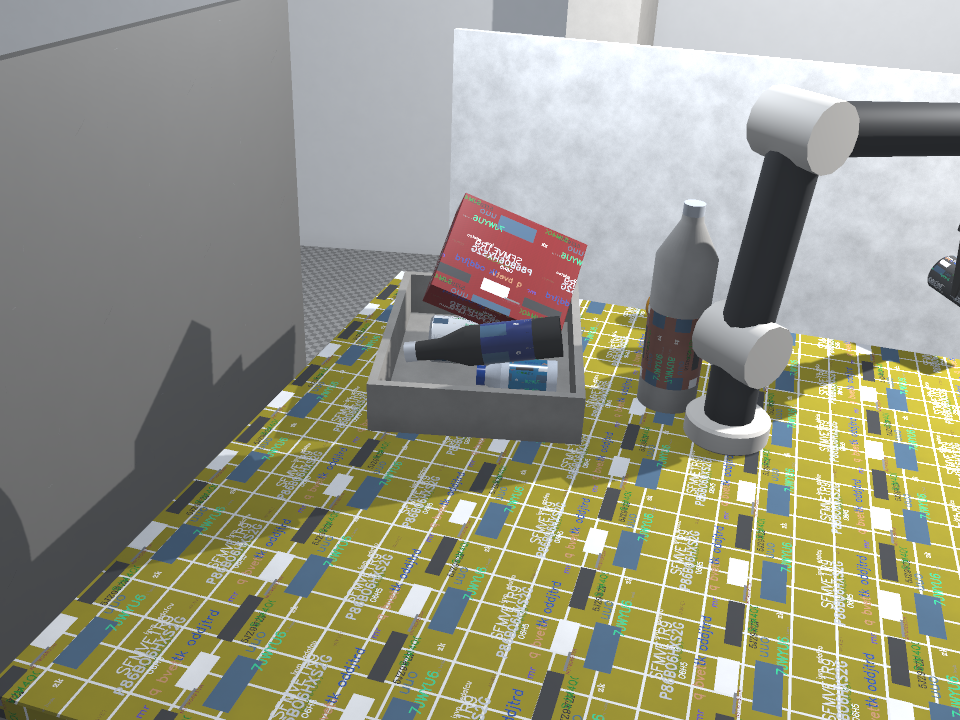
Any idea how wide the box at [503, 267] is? Approximately 0.21 m.
